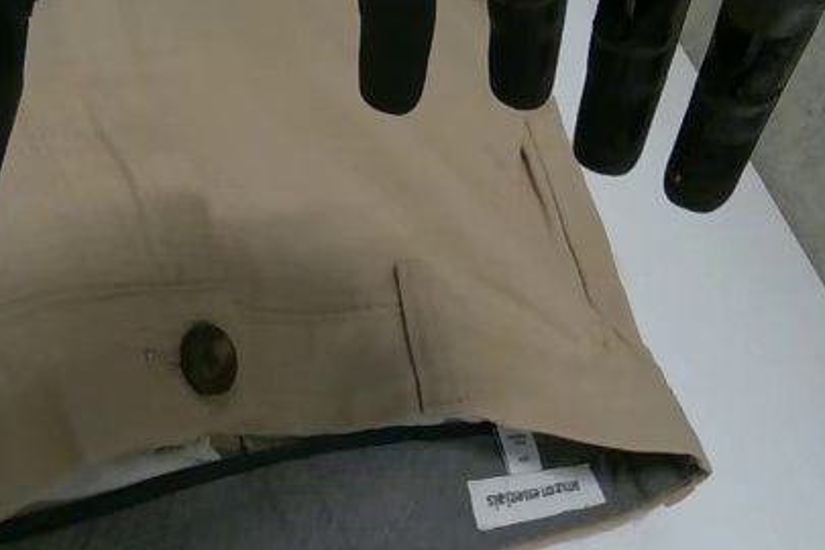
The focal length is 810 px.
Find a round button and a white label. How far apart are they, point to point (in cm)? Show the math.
Round button: at (208, 361), depth ~ 21.4 cm
White label: at (504, 500), depth ~ 27.2 cm
Offset in the image plane ~ 9.9 cm
Depth offset = 27.2 - 21.4 = 5.8 cm
Total distance = sqrt(offset in the image plane**2 + depth offset**2) = sqrt(9.9**2 + 5.8**2) = 11.5 cm
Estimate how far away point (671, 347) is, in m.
0.425
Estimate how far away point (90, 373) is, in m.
0.194
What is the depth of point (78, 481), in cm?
18.5
